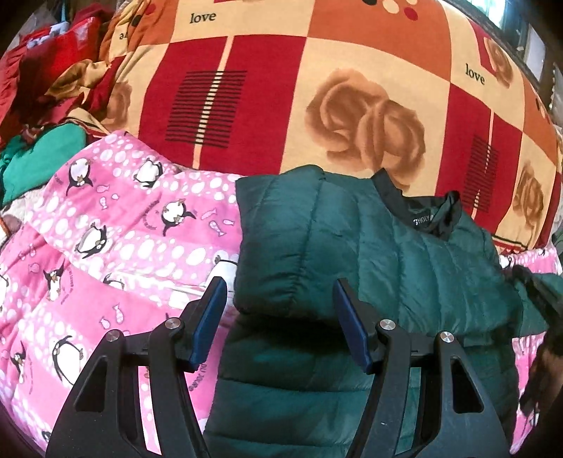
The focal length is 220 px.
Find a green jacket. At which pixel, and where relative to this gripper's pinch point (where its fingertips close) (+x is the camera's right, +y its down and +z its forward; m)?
(352, 254), offset (0.068, -0.014, 0.061)

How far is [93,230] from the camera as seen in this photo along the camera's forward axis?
19.8cm

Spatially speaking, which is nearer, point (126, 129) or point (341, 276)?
point (341, 276)

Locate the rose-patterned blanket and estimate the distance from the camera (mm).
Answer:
(282, 106), 286 mm

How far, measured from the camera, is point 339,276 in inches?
6.77

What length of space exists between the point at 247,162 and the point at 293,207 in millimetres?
148

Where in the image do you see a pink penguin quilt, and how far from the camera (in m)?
(116,247), 0.197 m

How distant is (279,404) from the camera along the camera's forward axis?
11.7 centimetres

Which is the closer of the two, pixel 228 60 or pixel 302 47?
pixel 302 47

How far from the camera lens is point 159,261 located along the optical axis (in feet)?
0.640

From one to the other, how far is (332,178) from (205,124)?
0.212m

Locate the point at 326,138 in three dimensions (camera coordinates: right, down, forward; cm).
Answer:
(6.8, -13.4, 29.1)

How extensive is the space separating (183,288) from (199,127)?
0.823ft

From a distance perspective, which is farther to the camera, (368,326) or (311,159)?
(311,159)

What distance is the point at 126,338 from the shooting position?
0.215 ft

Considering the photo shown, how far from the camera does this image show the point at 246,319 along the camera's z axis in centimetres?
15.4

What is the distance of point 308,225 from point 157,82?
0.372 m

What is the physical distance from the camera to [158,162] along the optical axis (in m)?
0.296

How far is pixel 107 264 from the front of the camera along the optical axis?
18.5 centimetres

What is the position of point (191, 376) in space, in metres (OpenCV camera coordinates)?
(-0.068, 0.113, 0.132)
